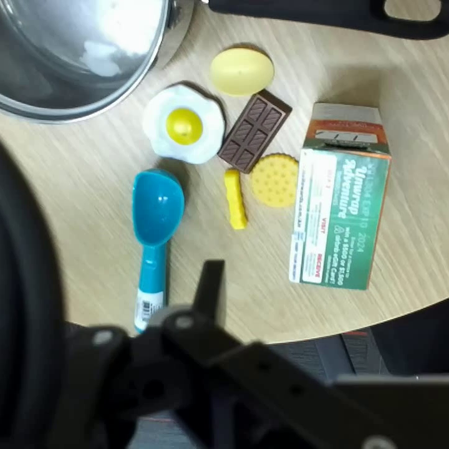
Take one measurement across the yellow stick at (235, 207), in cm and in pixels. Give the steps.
Actual size ≈ 5.4 cm
Edges: (230, 169), (239, 229)
Size in pixels = √((239 - 230)² + (229 - 169)²) = 61 px
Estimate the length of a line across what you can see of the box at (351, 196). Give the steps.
Actual size ≈ 5.0 cm
Edges: (296, 190), (384, 200)
Size in pixels = √((384 - 296)² + (200 - 190)²) = 89 px
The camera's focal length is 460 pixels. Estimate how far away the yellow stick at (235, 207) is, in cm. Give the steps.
Depth = focal length × actual size / size in pixels = 460 × 5.4 / 61 = 40.7 cm
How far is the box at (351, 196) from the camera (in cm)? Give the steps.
Depth = focal length × actual size / size in pixels = 460 × 5.0 / 89 = 25.8 cm
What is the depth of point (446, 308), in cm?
71.1
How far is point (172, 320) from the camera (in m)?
0.115
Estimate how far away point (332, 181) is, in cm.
26.0
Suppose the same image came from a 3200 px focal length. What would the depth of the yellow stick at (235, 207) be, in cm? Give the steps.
Depth = focal length × actual size / size in pixels = 3200 × 5.4 / 61 = 283.3 cm
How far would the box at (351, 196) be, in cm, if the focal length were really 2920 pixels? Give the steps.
Depth = focal length × actual size / size in pixels = 2920 × 5.0 / 89 = 164.0 cm
